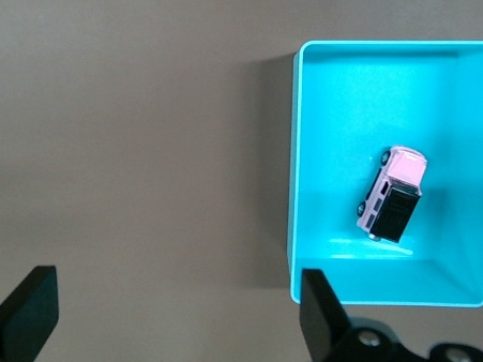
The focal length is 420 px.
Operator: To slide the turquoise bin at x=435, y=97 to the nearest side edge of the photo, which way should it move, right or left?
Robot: Right
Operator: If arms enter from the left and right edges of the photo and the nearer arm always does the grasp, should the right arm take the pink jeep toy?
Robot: Yes
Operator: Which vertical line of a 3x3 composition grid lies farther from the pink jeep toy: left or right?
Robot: Left
